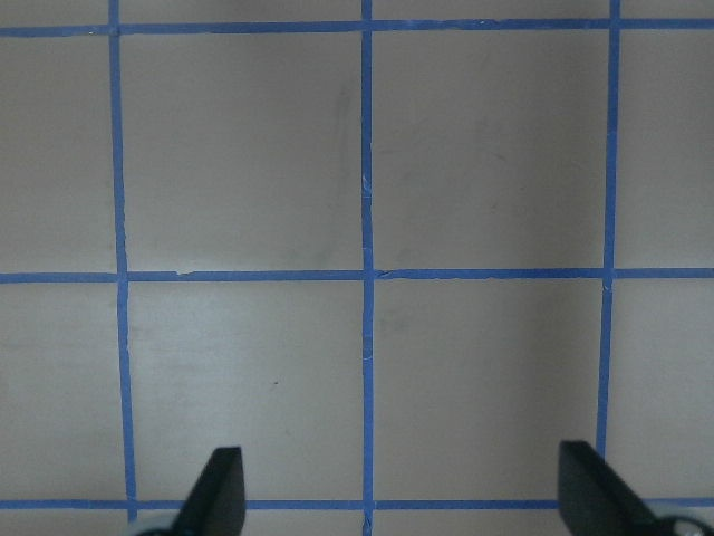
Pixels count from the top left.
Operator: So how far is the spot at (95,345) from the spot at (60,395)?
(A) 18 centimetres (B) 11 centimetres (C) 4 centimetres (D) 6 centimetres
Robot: (D)
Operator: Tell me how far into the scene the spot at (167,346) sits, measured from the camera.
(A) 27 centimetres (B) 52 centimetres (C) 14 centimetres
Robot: (B)
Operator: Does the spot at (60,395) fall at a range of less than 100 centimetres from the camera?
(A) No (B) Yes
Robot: (B)
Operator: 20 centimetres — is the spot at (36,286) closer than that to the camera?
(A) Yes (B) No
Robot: (B)
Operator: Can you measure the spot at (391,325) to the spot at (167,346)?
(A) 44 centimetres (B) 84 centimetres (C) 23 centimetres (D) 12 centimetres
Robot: (C)
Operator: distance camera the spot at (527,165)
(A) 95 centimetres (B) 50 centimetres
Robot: (B)
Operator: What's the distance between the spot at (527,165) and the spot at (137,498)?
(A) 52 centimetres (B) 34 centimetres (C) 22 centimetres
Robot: (A)
